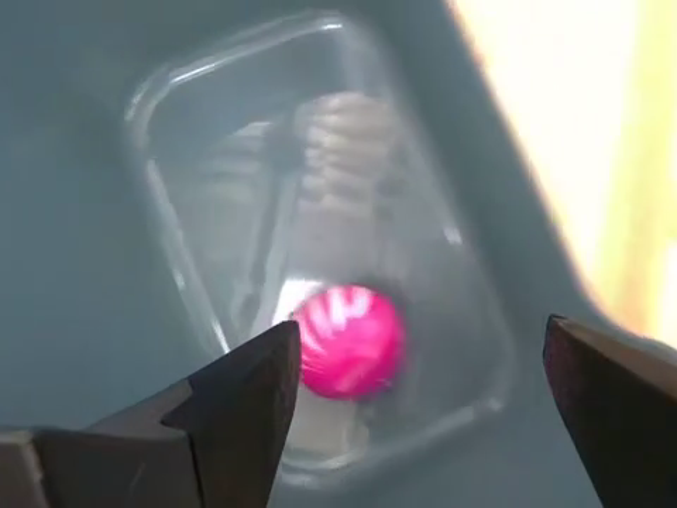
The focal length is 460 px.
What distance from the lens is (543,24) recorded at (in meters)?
0.251

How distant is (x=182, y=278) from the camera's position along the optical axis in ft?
0.795

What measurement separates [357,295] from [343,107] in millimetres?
107

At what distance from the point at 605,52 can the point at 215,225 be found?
237 millimetres

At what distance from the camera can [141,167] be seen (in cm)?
25.0

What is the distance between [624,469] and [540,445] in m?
0.107

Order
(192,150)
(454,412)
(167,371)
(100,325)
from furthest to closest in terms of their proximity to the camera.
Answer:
(192,150)
(454,412)
(167,371)
(100,325)

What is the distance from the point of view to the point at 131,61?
242 millimetres

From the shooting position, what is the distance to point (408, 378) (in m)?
0.230

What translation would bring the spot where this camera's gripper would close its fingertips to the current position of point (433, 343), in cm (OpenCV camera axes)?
(3.0, 2.6, 12.3)

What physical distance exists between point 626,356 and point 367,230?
0.170 m

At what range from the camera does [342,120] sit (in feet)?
0.813

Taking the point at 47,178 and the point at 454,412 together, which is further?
the point at 454,412

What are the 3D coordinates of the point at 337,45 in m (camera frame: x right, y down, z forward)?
(0.000, -0.114, 0.252)

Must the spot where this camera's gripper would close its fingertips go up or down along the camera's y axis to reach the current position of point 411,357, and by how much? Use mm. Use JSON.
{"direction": "down", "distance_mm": 33}

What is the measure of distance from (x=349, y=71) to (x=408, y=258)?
0.107 meters

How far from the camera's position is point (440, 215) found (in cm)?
23.9

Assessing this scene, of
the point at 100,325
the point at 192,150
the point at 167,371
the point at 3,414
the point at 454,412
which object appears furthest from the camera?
the point at 192,150

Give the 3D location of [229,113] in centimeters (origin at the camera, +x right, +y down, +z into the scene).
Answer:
(-5.8, -7.5, 25.2)

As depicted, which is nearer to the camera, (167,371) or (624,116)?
(167,371)

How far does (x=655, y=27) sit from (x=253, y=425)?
0.302 metres

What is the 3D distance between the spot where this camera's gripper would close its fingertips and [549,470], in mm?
89

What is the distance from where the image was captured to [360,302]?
202 millimetres

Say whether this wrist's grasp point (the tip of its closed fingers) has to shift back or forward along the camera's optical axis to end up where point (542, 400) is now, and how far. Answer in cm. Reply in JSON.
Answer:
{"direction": "forward", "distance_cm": 8.5}

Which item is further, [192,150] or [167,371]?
[192,150]

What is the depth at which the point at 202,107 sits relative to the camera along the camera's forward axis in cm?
25.3

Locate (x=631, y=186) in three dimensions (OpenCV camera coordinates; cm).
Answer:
(16.0, -3.7, 23.7)
